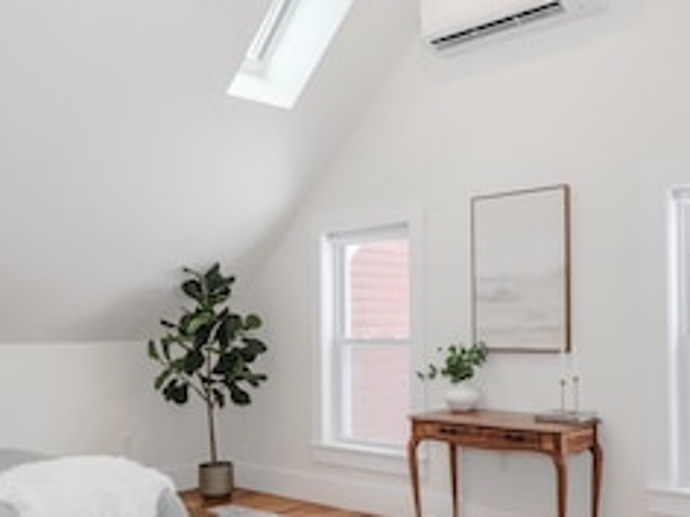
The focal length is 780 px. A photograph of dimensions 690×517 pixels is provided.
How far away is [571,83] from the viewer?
4245 millimetres

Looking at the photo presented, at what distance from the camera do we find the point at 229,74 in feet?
14.5

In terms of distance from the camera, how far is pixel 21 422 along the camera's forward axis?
16.8ft

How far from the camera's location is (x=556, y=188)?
4.26 metres

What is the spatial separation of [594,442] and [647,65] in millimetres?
1917

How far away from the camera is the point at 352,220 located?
526 centimetres

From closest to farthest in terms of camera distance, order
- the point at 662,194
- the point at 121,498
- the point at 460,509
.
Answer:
the point at 121,498 → the point at 662,194 → the point at 460,509

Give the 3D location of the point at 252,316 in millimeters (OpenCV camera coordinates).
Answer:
(-651, 434, 5501)

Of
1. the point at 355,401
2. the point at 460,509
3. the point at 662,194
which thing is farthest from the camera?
the point at 355,401

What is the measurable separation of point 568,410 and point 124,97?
2.86m

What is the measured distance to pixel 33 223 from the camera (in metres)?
4.39

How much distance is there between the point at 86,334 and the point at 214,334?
0.89 m

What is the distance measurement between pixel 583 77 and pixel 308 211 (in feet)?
7.04

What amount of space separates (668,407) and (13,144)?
11.5 ft

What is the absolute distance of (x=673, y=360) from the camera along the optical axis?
12.5 ft

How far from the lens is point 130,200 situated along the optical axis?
4666 mm

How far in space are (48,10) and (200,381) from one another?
9.21 feet

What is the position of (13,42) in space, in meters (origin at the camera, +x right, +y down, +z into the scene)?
(-1.49, -0.95, 3.59)

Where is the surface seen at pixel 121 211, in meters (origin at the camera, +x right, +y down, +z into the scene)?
(-1.34, -0.26, 4.70)

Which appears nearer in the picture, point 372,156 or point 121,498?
point 121,498

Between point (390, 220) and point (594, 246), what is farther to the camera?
point (390, 220)

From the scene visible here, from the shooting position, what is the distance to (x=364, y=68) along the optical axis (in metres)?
4.95

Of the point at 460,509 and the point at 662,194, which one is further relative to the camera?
the point at 460,509
